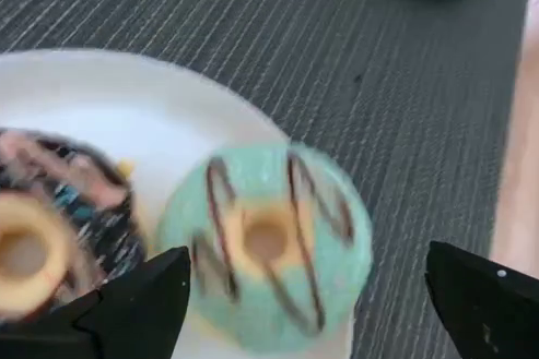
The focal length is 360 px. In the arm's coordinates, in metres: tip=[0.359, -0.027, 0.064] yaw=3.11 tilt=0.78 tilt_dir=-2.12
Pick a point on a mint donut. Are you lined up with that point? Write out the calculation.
Mint donut: at (265, 248)
Where the gripper would land if lowered straight down: (266, 262)
Gap right in the image ≈ 0.001 m
Gap up in the image ≈ 0.006 m
Image right, in the arm's axes = (cos(yaw), sin(yaw)) = (cos(3.11), sin(3.11)) = (-1.000, 0.032)
Image up, in the arm's axes = (-sin(yaw), cos(yaw)) = (-0.032, -1.000)
Move = gap right × image right + gap up × image up = 0.001 × (-1.000, 0.032) + 0.006 × (-0.032, -1.000) = (-0.001, -0.006) m
Target = tip + move = (0.359, -0.027) + (-0.001, -0.006) = (0.358, -0.033) m
Length of the move = √((-0.001)² + (-0.006)²) = 0.006 m
Lined up (within 0.02 m)? 0.006 < 0.02, so yes
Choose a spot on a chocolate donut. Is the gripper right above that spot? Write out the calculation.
Chocolate donut: at (19, 242)
Where the gripper would land if lowered straight down: (266, 262)
Gap right in the image ≈ -0.081 m
Gap up in the image ≈ 0.003 m
Image right, in the arm's axes = (cos(yaw), sin(yaw)) = (cos(3.11), sin(3.11)) = (-1.000, 0.032)
Image up, in the arm's axes = (-sin(yaw), cos(yaw)) = (-0.032, -1.000)
Move = gap right × image right + gap up × image up = -0.081 × (-1.000, 0.032) + 0.003 × (-0.032, -1.000) = (0.081, -0.006) m
Target = tip + move = (0.359, -0.027) + (0.081, -0.006) = (0.440, -0.033) m
Length of the move = √(0.081² + (-0.006)²) = 0.081 m
Lined up (within 0.02 m)? 0.081 ≥ 0.02, so no
